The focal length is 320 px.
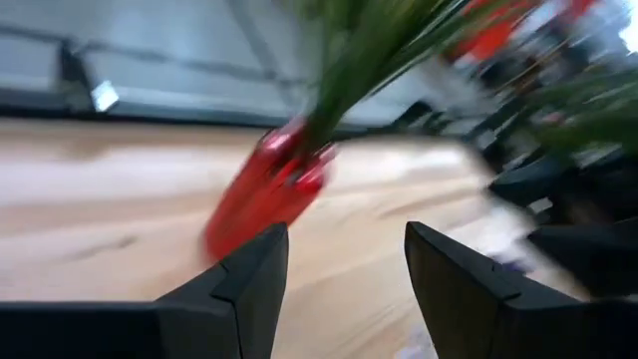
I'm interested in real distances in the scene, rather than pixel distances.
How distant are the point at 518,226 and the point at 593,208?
46.0 cm

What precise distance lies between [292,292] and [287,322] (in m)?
0.03

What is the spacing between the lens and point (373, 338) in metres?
0.29

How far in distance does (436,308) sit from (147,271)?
0.21 meters

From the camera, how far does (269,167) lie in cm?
19.3

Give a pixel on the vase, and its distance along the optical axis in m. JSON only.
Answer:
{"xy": [265, 189], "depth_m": 0.201}

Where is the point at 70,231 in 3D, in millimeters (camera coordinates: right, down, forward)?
(-167, 33, 212)

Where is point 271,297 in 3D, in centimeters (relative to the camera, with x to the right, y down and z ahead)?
(-1.2, 2.9, 8.1)

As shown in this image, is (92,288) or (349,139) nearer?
(92,288)

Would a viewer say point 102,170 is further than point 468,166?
No

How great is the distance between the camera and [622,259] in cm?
18.5

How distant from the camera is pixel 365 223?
384 mm

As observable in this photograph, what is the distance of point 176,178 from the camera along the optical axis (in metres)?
0.28

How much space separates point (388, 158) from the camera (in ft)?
1.67

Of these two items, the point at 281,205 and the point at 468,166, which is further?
the point at 468,166

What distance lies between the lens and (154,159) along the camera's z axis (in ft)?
0.92

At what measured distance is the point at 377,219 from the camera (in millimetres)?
400

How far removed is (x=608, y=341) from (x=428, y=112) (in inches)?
27.67
